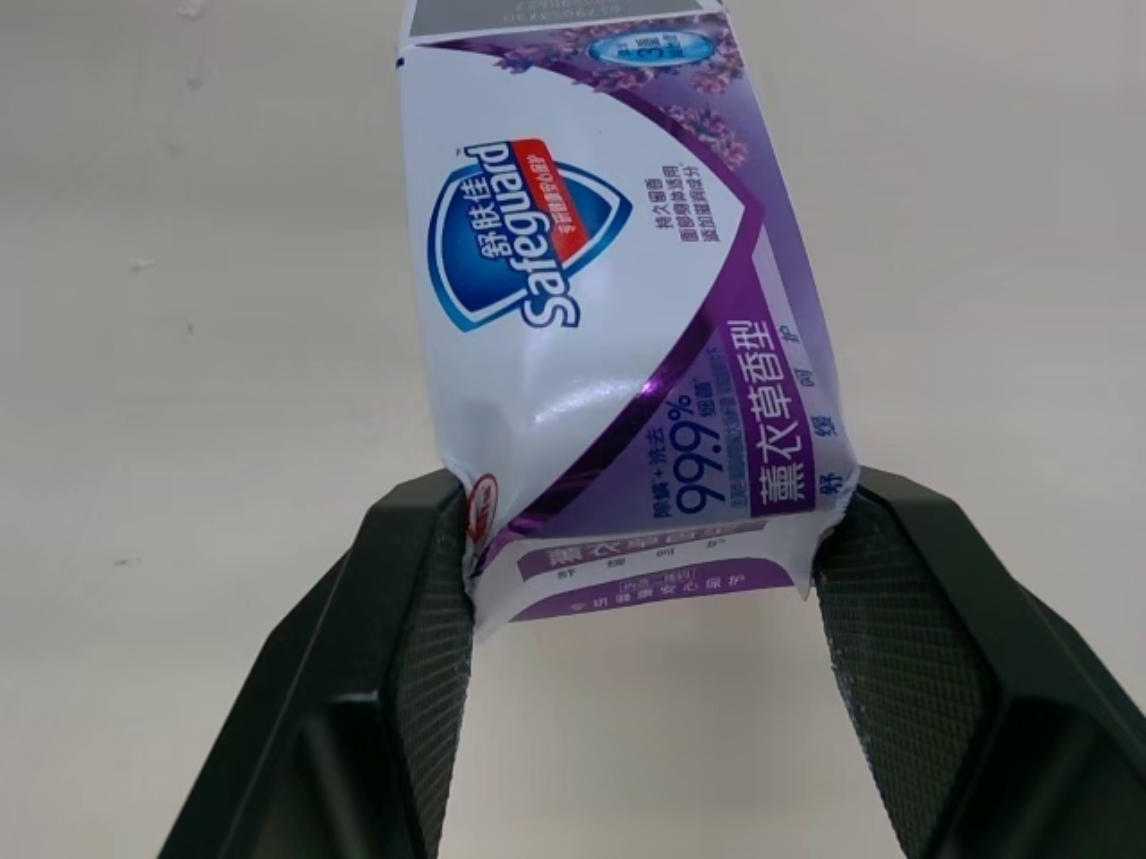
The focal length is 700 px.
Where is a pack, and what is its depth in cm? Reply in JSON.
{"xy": [631, 365], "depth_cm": 8.1}
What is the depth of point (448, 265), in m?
0.095
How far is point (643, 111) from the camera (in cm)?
10.8
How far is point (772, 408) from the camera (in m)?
0.079
